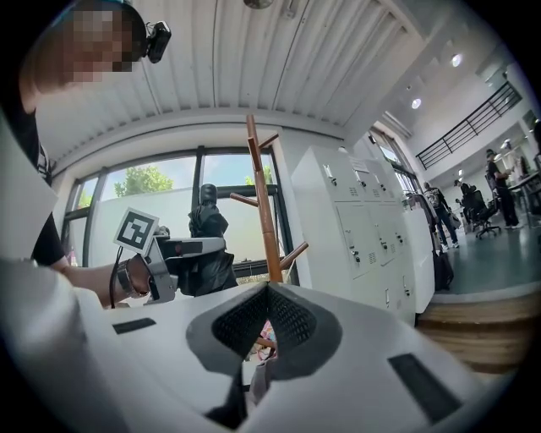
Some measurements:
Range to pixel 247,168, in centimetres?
150.6 centimetres
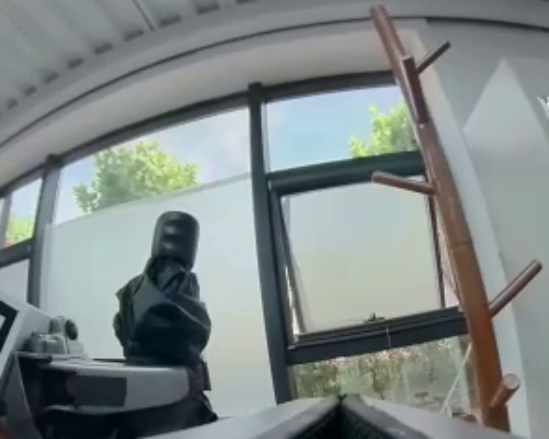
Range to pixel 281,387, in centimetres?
107.4 centimetres
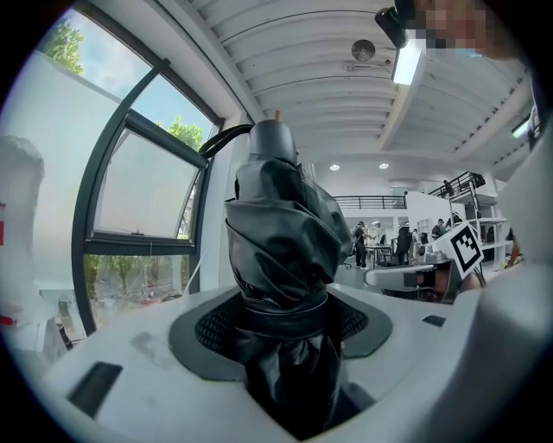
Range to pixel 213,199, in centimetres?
110.5 centimetres
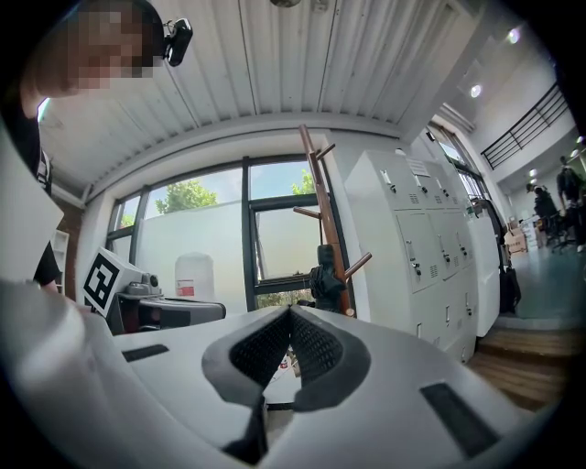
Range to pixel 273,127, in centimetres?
128.4 centimetres
